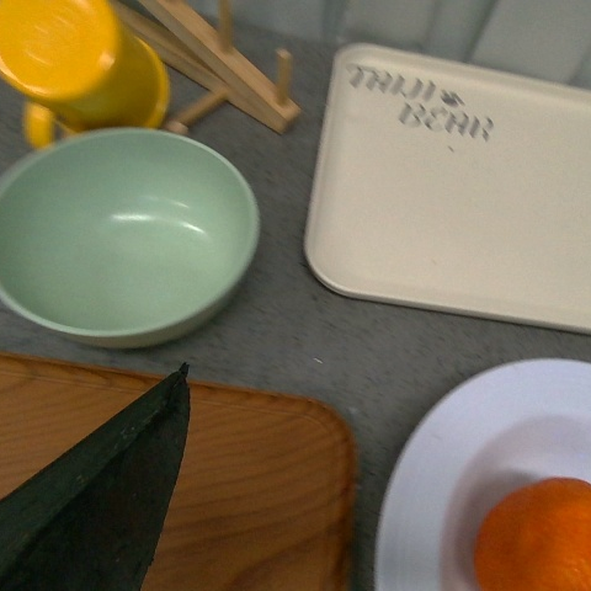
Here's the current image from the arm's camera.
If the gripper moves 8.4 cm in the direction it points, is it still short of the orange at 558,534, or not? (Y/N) N.
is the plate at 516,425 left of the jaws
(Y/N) N.
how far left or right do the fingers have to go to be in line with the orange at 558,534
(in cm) Right: 7.6 cm.
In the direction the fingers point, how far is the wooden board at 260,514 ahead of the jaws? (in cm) 7.5 cm.
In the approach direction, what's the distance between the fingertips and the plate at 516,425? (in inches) 4.7 in.
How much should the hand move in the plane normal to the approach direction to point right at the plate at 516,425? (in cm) Right: 8.4 cm, down: 12.5 cm.
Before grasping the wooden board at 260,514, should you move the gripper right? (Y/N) N.
